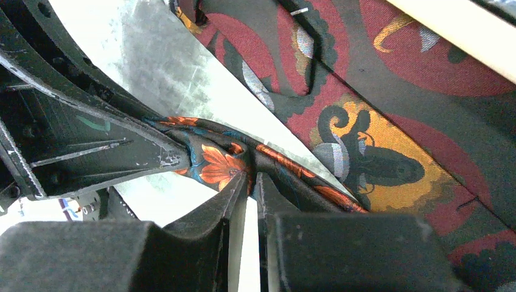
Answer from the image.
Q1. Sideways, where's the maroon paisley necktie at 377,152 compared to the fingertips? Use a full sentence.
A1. The off-center distance of the maroon paisley necktie at 377,152 from the gripper centerline is 5.4 cm right.

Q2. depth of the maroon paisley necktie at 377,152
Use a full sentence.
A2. Looking through the camera, the maroon paisley necktie at 377,152 is about 11.0 cm away.

